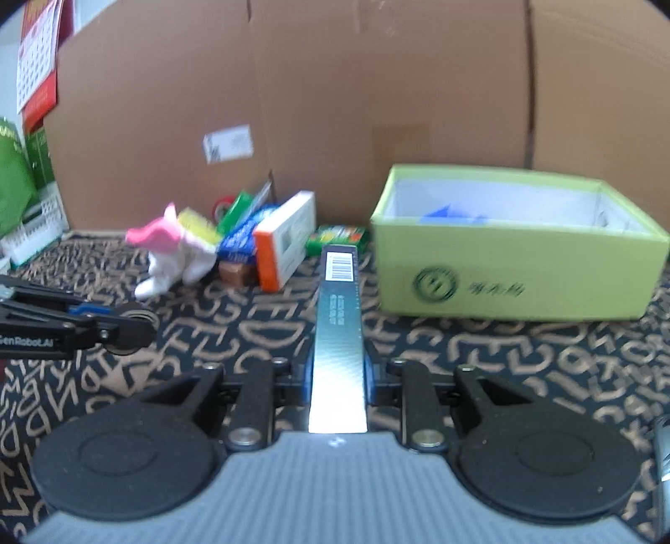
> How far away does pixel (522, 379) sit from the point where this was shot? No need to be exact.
19 cm.
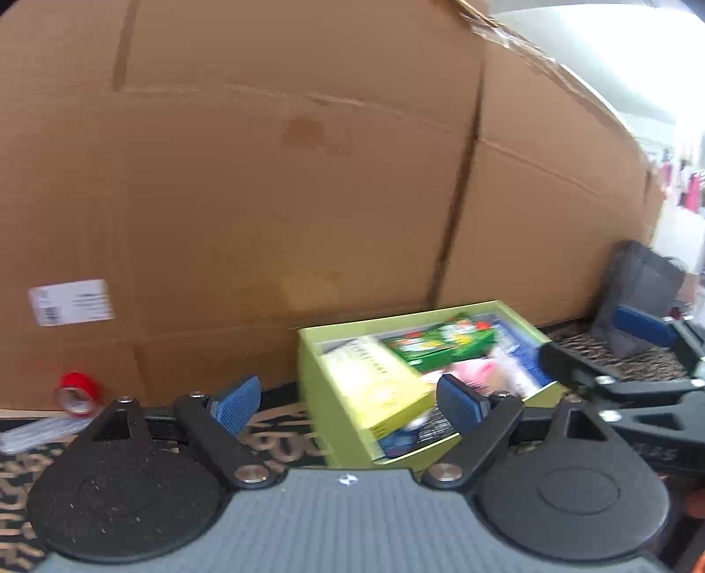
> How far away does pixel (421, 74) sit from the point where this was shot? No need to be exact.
25 cm.
